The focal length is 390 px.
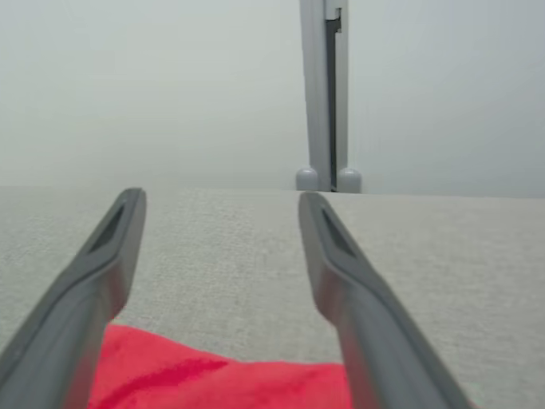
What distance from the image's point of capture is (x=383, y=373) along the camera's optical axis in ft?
0.223

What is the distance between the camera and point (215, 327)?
0.861 feet

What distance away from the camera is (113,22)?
64.0 centimetres

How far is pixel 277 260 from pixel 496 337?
0.491 ft

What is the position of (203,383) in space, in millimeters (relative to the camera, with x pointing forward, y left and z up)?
(194, 34, -87)

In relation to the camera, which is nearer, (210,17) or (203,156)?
(210,17)

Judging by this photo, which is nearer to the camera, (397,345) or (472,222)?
(397,345)

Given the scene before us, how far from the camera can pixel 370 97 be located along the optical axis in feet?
2.021

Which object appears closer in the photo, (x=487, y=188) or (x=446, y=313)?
(x=446, y=313)

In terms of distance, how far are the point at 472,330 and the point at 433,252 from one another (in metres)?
0.077

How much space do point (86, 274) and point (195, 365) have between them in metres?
0.149

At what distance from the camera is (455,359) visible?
9.28 inches

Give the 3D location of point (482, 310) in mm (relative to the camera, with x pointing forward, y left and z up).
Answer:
(267, -132, -67)

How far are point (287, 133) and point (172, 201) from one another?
1.010 ft

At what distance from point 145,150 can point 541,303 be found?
0.676 metres

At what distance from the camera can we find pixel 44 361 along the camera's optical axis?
61 mm

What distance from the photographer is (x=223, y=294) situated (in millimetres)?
288

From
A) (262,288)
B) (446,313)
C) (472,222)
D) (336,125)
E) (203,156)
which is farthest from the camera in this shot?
(203,156)

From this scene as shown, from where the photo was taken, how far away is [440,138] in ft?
2.054

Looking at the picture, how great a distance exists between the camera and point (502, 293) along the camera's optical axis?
0.278 meters

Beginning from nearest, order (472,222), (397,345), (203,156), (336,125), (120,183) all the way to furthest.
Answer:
(397,345) < (472,222) < (336,125) < (203,156) < (120,183)

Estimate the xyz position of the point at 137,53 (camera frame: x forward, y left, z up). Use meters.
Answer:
(0.660, 0.239, 0.269)

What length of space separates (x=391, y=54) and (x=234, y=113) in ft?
0.871
